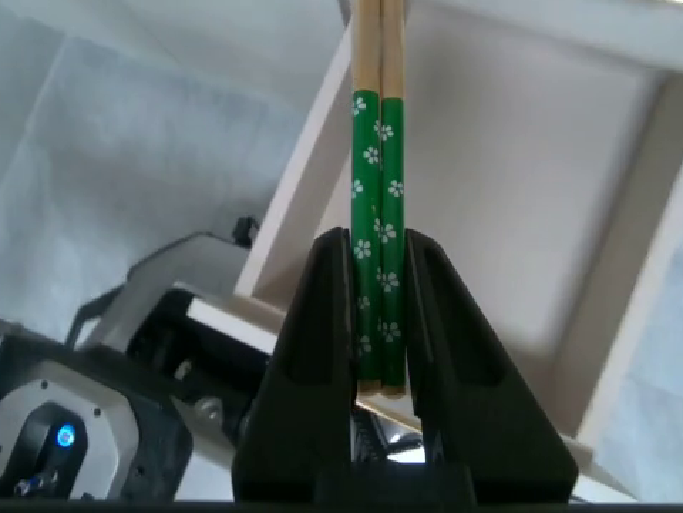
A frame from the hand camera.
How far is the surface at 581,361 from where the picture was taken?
474 mm

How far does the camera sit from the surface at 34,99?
1109 mm

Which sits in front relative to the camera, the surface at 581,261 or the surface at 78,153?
The surface at 581,261

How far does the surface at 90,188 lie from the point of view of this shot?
1081 mm

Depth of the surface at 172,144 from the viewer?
1041 mm

